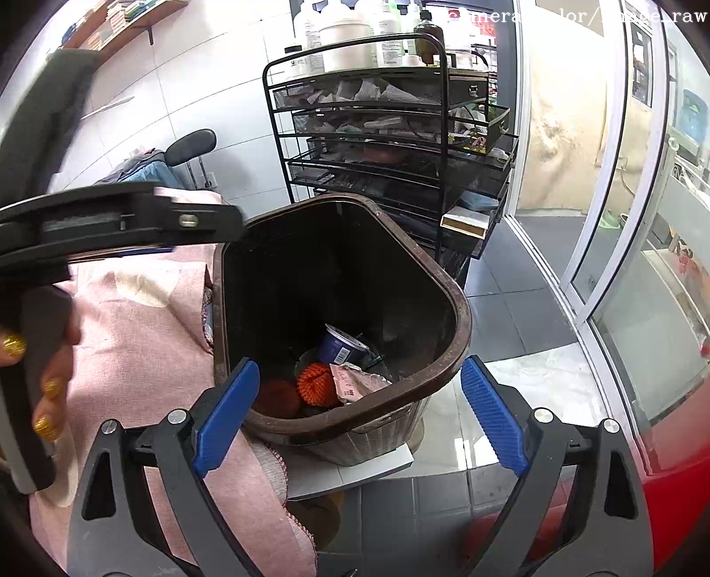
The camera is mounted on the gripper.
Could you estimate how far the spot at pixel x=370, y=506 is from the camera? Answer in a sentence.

As far as I can tell, the spot at pixel x=370, y=506 is 55.2 cm from the camera.

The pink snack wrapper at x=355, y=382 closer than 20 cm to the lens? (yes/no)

No.

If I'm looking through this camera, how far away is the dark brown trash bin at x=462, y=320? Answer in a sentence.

From where the picture was taken, the dark brown trash bin at x=462, y=320 is about 19.5 cm away.

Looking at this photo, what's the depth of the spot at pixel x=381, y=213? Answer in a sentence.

In this image, the depth of the spot at pixel x=381, y=213 is roughly 31.5 cm.

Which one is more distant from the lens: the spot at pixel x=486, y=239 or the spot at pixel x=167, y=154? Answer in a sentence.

Between the spot at pixel x=486, y=239 and the spot at pixel x=167, y=154, the object deeper in the scene is the spot at pixel x=167, y=154.

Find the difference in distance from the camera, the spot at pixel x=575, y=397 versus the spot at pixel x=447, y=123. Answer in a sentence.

From the camera, the spot at pixel x=575, y=397 is more distant than the spot at pixel x=447, y=123 by 27.0 cm.

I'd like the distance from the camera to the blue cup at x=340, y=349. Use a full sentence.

The distance between the camera and the blue cup at x=340, y=349 comes out to 45.8 cm.

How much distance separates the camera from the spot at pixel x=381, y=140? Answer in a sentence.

The distance between the lens and the spot at pixel x=381, y=140 is 49.2 cm.

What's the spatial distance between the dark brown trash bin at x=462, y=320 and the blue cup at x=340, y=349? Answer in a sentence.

The distance of the dark brown trash bin at x=462, y=320 from the blue cup at x=340, y=349 is about 29.6 cm.

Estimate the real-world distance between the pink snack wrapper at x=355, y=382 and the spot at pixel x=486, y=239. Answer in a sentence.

distance from the pink snack wrapper at x=355, y=382 to the spot at pixel x=486, y=239 is roughly 38.7 cm

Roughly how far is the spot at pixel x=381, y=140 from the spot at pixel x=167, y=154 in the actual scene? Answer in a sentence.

The estimated distance from the spot at pixel x=167, y=154 to the spot at pixel x=381, y=140 is 116.7 cm.

